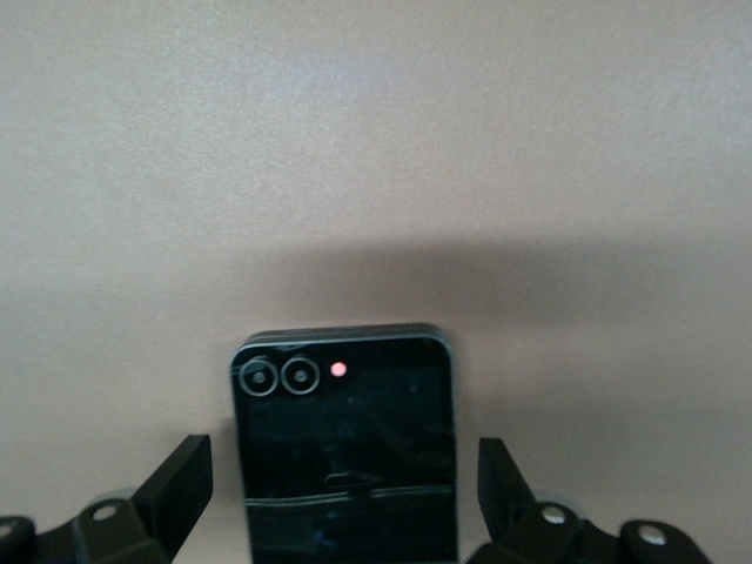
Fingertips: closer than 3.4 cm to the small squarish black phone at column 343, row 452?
Yep
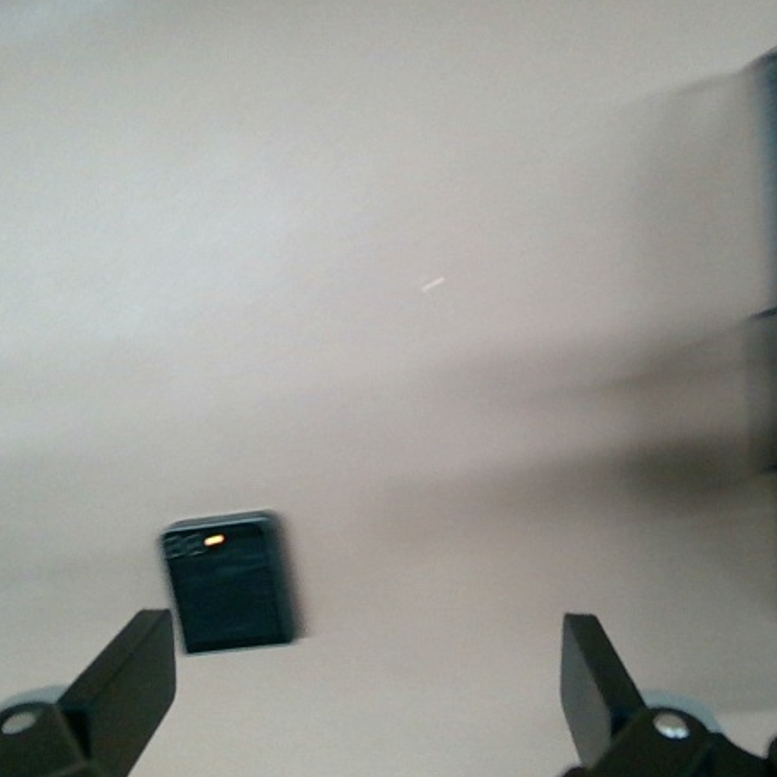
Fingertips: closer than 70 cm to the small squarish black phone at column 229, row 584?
Yep
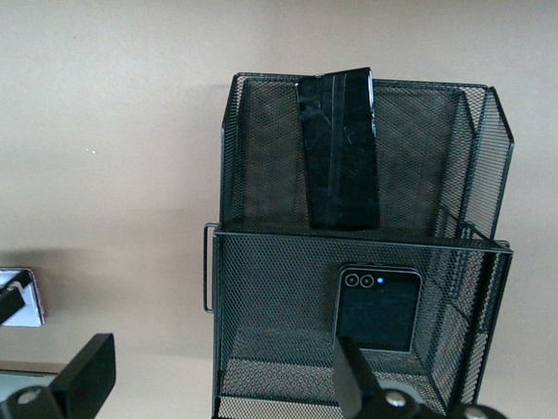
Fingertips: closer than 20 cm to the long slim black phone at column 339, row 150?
Nope
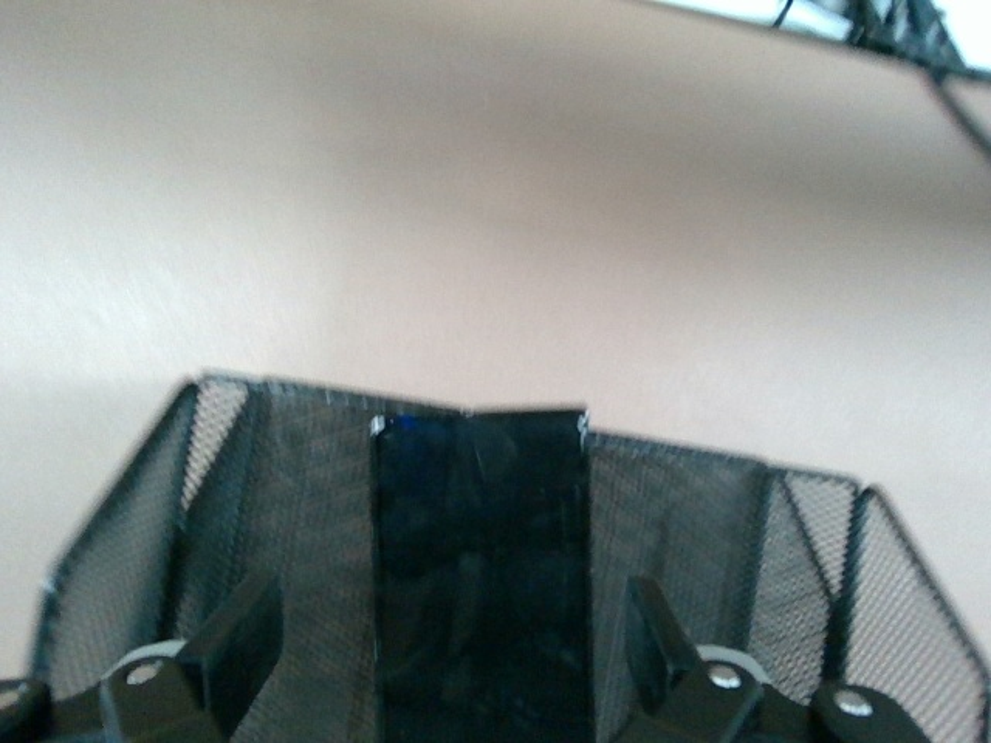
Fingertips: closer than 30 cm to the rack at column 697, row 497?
Yep
